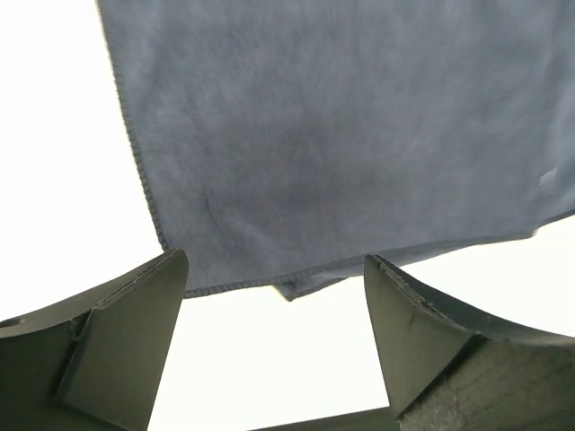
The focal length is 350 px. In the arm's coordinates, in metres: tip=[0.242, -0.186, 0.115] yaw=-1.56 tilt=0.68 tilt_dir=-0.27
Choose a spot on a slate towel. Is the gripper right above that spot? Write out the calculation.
Slate towel: at (310, 136)
Where the gripper would land: (249, 210)
Offset right in the image ≈ 0.041 m
Offset up in the image ≈ 0.050 m
Image right, in the arm's axes = (cos(yaw), sin(yaw)) = (cos(-1.56), sin(-1.56)) = (0.011, -1.000)
Image up, in the arm's axes = (-sin(yaw), cos(yaw)) = (1.000, 0.011)
Move = offset right * image right + offset up * image up = 0.041 * (0.011, -1.000) + 0.050 * (1.000, 0.011) = (0.050, -0.040) m
New position = tip + move = (0.242, -0.186) + (0.050, -0.040) = (0.292, -0.226) m
Distance to move = sqrt(0.050^2 + (-0.040)^2) = 0.064 m
Lined up (within 0.02 m)? 0.064 >= 0.02, so no
